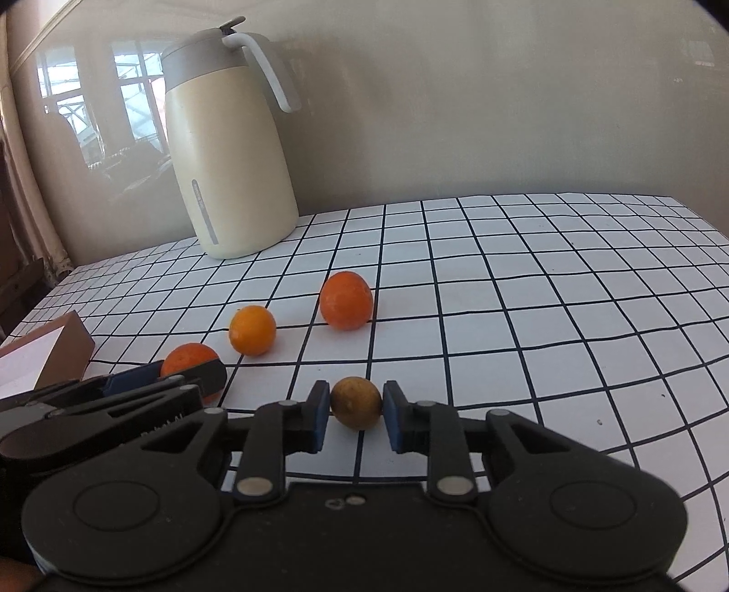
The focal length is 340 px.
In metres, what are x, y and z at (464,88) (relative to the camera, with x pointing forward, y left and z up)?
(0.343, -0.133, 0.274)

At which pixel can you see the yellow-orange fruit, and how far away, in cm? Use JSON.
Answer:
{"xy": [252, 329], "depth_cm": 21.4}

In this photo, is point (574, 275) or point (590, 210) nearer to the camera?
point (574, 275)

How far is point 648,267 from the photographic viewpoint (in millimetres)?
221

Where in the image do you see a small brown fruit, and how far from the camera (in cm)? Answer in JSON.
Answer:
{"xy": [356, 402], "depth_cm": 13.1}

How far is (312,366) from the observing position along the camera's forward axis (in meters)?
0.213

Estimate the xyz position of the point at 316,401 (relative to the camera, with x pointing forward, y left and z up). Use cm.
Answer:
(11.3, 1.4, -3.1)

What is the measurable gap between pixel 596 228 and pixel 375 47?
332 millimetres

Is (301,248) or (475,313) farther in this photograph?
(301,248)

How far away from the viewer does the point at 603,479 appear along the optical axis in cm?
4.9

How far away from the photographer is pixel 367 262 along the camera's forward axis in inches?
12.10

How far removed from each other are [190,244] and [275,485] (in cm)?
47.5

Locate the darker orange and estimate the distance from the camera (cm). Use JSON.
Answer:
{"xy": [345, 299], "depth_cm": 21.6}

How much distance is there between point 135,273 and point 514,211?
505 mm

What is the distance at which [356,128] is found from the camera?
0.392 meters

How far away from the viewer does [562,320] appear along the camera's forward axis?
7.86 inches

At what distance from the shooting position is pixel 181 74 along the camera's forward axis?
254mm

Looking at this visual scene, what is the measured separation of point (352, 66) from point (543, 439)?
0.434 meters

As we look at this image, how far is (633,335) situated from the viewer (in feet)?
0.560

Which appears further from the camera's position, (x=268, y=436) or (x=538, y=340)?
(x=538, y=340)
